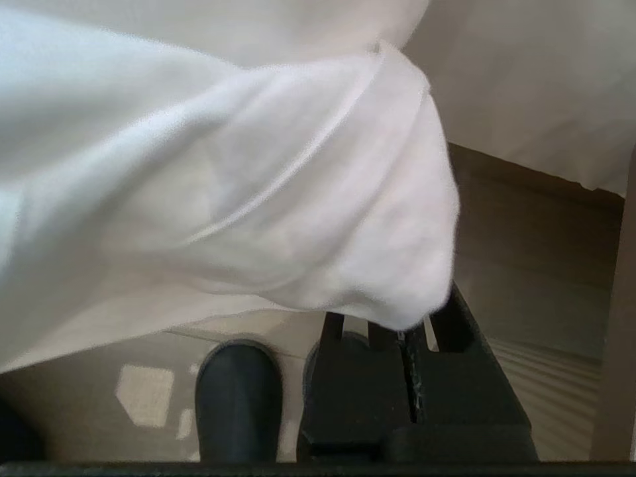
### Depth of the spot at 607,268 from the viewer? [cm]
Roughly 73.0cm.

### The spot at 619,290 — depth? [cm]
17.4cm or so.

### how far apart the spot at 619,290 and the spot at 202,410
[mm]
559mm

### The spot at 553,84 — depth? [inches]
Maybe 8.3in.

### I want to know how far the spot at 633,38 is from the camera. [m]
Approximately 0.174m.

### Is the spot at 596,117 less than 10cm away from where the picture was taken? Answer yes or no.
No

